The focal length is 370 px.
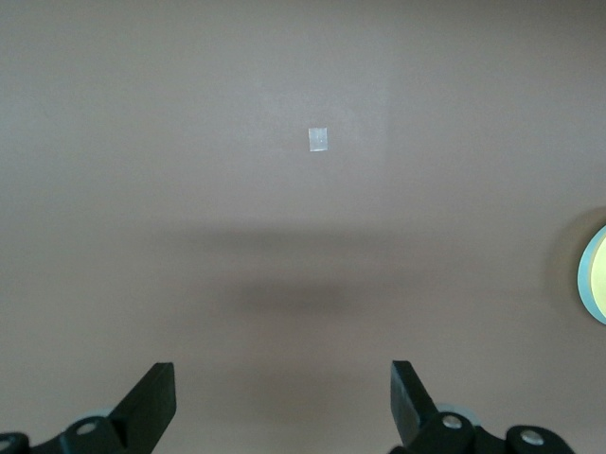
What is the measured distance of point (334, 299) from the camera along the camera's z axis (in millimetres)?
526

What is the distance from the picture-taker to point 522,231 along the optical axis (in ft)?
1.68

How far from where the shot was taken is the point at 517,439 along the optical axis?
0.311 ft

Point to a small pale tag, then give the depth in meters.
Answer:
(320,139), 0.488 meters

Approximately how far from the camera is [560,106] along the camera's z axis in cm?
48.5

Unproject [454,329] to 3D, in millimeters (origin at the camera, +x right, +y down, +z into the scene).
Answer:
(217, 145, 536)

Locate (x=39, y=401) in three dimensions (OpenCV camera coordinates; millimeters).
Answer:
(-401, 256, 547)

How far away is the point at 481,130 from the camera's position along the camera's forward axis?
19.26 inches

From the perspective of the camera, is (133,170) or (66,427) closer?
(133,170)

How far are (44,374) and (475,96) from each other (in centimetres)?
72.9

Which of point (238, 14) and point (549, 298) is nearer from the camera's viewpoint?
point (238, 14)

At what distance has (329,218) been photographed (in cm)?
50.6

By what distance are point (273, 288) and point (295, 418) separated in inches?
8.24

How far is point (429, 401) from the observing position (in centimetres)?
11.7

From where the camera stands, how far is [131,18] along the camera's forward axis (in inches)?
18.12

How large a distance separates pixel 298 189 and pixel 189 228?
0.524 ft

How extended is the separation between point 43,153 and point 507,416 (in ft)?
2.54

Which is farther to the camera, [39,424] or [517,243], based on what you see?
[39,424]
